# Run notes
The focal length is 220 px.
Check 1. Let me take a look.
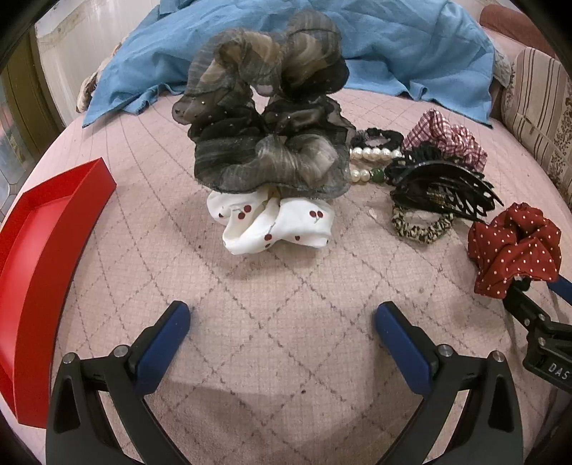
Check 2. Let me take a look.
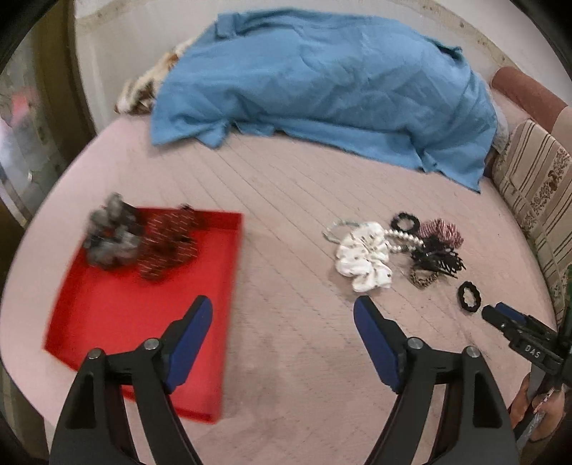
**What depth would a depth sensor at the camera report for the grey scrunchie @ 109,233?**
21.4 centimetres

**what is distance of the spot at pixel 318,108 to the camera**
43.1 centimetres

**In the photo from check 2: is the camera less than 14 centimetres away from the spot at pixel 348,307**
no

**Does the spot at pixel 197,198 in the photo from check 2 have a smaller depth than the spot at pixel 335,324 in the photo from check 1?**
no

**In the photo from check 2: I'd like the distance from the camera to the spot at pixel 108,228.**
21.5 centimetres

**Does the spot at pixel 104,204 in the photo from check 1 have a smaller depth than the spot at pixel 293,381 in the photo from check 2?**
yes

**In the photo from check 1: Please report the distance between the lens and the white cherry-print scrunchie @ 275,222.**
9.9 centimetres

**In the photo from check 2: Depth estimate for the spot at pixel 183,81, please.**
39.8 centimetres

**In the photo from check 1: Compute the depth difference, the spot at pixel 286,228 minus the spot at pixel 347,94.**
-17.8 centimetres

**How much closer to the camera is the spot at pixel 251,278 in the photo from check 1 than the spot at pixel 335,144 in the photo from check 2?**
34.1 centimetres

